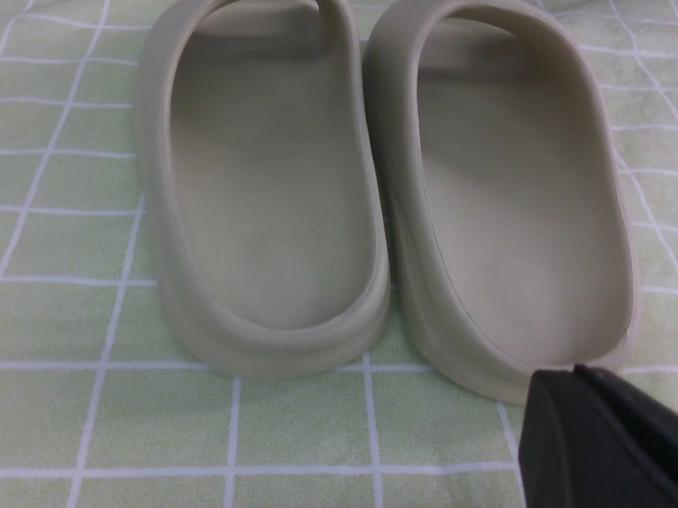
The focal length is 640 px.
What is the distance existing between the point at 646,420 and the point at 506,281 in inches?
6.03

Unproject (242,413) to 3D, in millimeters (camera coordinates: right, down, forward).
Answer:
(-33, 55, 218)

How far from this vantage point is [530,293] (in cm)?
24.6

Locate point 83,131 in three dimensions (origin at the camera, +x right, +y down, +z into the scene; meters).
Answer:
(-0.124, -0.060, 0.310)

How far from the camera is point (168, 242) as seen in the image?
22.3 centimetres

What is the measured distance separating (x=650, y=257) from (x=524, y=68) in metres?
0.104

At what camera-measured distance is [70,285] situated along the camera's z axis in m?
0.247

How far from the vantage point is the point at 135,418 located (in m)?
0.213

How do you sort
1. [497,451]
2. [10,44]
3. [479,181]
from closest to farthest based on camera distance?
[497,451] → [479,181] → [10,44]

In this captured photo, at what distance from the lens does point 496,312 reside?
0.780 ft

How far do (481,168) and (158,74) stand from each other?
5.78 inches

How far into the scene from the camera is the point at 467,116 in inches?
12.77

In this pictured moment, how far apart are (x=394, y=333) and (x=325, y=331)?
1.77 inches

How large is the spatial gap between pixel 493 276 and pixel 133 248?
14.6 cm

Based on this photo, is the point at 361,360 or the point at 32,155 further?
the point at 32,155

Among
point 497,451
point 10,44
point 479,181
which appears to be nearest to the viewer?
point 497,451

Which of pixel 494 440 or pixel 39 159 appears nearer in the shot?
pixel 494 440

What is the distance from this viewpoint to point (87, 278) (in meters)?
0.251

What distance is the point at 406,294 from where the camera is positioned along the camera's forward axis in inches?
9.56

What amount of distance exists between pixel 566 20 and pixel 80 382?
1.255 ft

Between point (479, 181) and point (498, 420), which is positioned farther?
point (479, 181)

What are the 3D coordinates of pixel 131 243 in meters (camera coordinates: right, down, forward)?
(-0.087, -0.004, 0.265)

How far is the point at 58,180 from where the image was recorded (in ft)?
0.938
